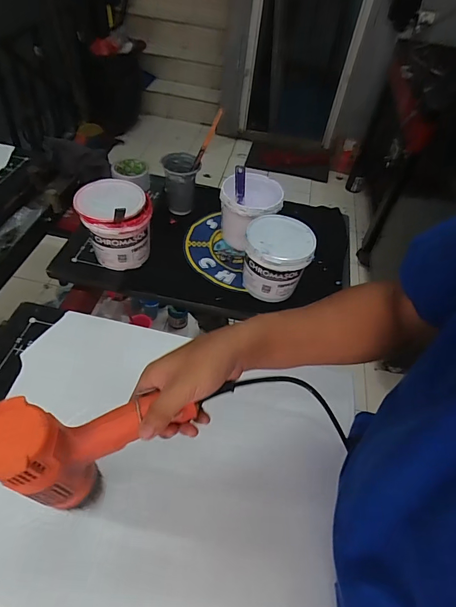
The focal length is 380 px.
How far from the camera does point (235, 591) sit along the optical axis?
45.0 cm

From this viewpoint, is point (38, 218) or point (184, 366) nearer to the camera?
point (184, 366)

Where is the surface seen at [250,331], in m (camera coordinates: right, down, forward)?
(0.022, 0.028, 0.374)

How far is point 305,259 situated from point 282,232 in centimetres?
7.5

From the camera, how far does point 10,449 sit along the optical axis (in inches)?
11.93

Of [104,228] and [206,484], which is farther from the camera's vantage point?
[104,228]

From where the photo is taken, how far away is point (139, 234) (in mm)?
718

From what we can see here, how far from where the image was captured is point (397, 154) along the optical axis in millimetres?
1919

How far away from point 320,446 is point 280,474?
0.076 meters

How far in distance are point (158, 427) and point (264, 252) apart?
1.309 feet

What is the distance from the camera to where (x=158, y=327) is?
5.776 feet

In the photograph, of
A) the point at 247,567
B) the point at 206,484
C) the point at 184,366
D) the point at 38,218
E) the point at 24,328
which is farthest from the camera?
the point at 38,218

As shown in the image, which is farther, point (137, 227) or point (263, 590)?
point (137, 227)

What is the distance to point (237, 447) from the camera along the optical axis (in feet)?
1.802

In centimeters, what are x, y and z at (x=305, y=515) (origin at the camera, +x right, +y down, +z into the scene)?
(10.4, 28.6, 51.0)

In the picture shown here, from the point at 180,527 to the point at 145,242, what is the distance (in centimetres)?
49.8

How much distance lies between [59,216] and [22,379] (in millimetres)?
420

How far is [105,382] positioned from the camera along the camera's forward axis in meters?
0.622

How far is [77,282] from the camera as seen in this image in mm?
759

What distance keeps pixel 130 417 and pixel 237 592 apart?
0.898 ft

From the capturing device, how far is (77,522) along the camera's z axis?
18.17 inches

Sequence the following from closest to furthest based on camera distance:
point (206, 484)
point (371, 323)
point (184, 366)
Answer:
point (184, 366) < point (371, 323) < point (206, 484)

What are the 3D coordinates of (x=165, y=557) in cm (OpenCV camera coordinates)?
(-7.6, 31.1, 46.3)
